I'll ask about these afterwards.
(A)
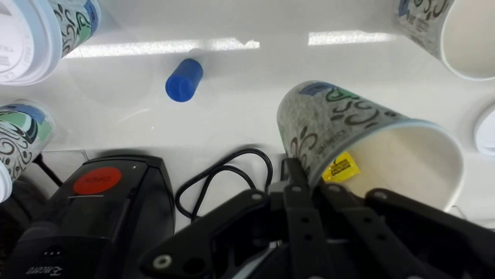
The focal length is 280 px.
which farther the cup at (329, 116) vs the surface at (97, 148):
the surface at (97, 148)
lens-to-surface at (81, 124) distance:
373 mm
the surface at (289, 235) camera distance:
90 mm
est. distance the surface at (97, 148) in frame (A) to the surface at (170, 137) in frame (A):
105 mm
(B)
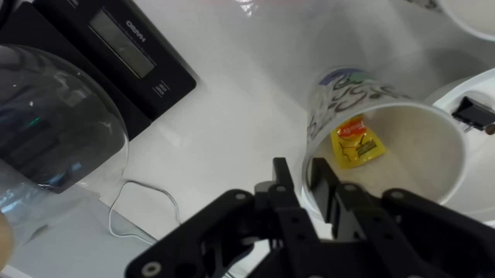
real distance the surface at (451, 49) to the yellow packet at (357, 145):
114 mm
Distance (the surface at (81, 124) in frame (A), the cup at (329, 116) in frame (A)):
343 mm
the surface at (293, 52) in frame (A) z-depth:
325 mm
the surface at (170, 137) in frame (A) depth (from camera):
382 mm
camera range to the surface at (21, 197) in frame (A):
403 mm
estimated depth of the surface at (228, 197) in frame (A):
437 mm
